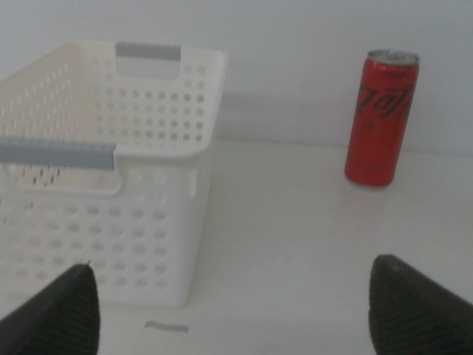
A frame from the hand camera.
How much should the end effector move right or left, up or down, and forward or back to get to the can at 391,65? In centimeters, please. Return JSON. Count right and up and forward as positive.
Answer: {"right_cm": 16.6, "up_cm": 1.0, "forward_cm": 34.9}
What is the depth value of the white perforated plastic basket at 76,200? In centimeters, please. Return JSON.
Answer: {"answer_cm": 28.8}
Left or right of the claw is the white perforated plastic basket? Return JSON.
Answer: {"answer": "left"}
